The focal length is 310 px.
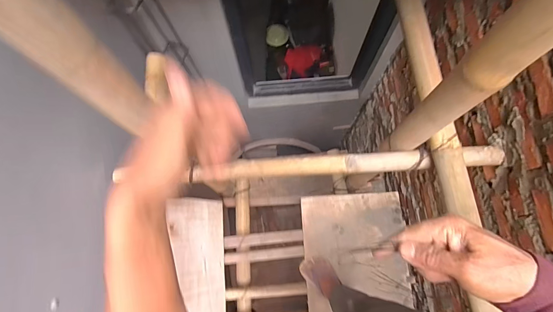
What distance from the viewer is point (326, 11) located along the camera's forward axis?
2513 mm

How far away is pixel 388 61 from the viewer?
1.44 meters

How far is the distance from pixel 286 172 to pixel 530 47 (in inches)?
20.70

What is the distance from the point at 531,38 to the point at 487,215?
0.64 m

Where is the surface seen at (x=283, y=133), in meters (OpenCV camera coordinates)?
(0.053, -0.164, 2.266)

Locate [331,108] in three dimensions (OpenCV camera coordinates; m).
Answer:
(0.379, -0.325, 2.150)

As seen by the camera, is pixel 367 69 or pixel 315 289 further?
pixel 367 69

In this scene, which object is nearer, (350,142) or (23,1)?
(23,1)

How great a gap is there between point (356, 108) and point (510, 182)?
4.675 ft

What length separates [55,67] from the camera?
0.33 meters

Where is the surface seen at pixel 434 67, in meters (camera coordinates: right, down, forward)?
(0.375, -0.210, 0.739)

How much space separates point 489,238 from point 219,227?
3.578ft

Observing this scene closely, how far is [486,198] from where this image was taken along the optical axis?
845 millimetres

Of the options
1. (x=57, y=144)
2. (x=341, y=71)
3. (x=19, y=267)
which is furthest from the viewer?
(x=341, y=71)

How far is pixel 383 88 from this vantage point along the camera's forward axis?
1.56 metres

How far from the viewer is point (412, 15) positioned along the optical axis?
0.78 metres

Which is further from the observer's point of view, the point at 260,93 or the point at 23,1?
the point at 260,93

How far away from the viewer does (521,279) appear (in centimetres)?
25.9

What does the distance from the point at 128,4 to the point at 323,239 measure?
1074 millimetres

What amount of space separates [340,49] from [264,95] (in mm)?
992

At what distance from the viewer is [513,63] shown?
1.280 ft

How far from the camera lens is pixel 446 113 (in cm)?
56.1

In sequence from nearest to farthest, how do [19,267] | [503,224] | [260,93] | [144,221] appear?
[144,221]
[19,267]
[503,224]
[260,93]
